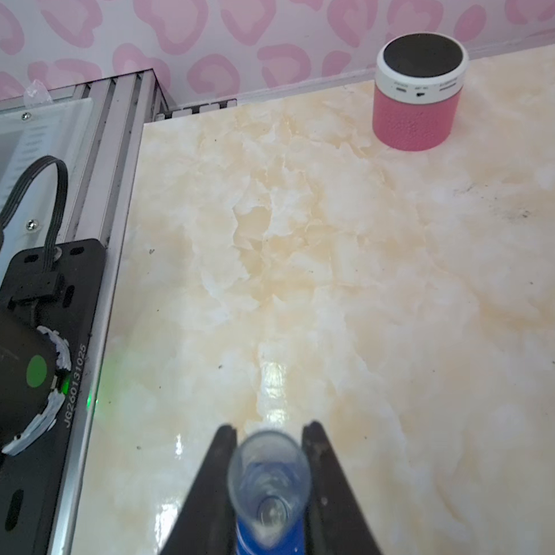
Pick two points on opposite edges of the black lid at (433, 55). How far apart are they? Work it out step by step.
Physical size ≈ 5.3 cm
Edges: (383, 55), (463, 55)
Size in pixels = 463 - 383 = 80 px
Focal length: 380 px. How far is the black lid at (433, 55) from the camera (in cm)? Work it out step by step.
Depth = focal length × physical size / size in pixels = 380 × 5.3 / 80 = 25.2 cm
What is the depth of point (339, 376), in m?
0.210
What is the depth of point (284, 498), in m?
0.071
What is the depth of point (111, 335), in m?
0.247
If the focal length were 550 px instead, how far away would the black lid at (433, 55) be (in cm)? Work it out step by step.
Depth = focal length × physical size / size in pixels = 550 × 5.3 / 80 = 36.4 cm
